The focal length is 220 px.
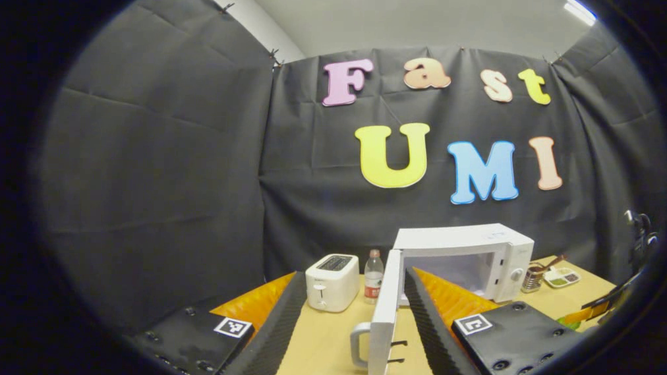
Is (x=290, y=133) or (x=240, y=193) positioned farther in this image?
(x=290, y=133)

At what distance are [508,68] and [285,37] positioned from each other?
256.5cm

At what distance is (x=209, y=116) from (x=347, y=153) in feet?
2.191

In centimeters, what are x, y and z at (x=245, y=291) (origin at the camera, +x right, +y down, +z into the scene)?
(-42.1, 55.0, 81.2)

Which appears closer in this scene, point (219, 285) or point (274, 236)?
point (219, 285)

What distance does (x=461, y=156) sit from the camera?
831 mm

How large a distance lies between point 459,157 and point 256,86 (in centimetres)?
116.2

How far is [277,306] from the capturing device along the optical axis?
9.9 centimetres

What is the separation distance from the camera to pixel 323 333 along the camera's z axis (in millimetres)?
480

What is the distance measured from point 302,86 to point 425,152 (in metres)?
0.849

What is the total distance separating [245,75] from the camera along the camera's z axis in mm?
930

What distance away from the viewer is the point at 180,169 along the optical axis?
621 mm

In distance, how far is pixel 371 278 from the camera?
651 millimetres

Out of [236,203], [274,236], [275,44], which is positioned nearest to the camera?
[236,203]

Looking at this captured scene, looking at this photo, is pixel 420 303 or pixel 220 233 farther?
pixel 220 233

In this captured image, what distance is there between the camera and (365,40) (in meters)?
2.071

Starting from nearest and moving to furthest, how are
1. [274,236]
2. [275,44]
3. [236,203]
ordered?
[236,203], [274,236], [275,44]

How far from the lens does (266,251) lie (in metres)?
1.064

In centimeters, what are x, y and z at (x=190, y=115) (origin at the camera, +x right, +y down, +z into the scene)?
(-57.8, -31.2, 65.1)

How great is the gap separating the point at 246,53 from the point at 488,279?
5.322 feet

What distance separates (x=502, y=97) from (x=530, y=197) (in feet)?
2.099

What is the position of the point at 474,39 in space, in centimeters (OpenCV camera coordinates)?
(154.5, -190.6, 139.8)

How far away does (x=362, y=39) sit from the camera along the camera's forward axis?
2070 millimetres
